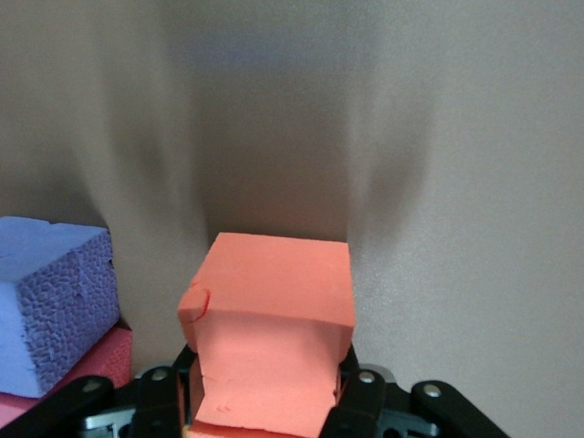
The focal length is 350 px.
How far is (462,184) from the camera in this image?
0.515 feet

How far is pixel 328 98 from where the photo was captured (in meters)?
0.15

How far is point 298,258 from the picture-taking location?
0.15 meters

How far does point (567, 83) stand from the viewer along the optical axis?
139 mm

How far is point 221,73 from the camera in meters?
0.15

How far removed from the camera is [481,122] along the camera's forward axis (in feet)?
0.48

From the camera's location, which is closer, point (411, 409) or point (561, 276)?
point (411, 409)

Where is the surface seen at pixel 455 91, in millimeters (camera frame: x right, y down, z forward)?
(66, -54, 144)

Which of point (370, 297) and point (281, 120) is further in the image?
point (370, 297)

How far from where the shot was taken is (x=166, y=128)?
164 millimetres

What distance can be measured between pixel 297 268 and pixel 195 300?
41mm

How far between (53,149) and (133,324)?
4.13 inches

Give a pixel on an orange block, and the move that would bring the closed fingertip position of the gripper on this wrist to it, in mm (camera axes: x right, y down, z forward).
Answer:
(274, 328), offset (3, -26, -45)

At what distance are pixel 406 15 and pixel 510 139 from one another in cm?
6.7

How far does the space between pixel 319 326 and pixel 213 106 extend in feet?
0.35

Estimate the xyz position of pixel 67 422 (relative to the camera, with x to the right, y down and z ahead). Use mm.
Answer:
(-60, 53, 94)

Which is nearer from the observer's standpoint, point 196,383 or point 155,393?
point 155,393

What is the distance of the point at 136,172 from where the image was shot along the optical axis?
0.568 ft
